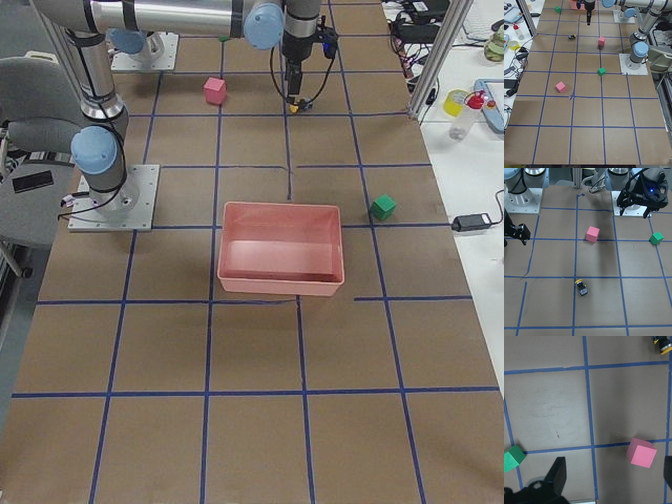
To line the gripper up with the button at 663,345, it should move 13.9 centimeters to the right and 17.3 centimeters up.
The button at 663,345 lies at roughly 42.7 centimeters from the camera.
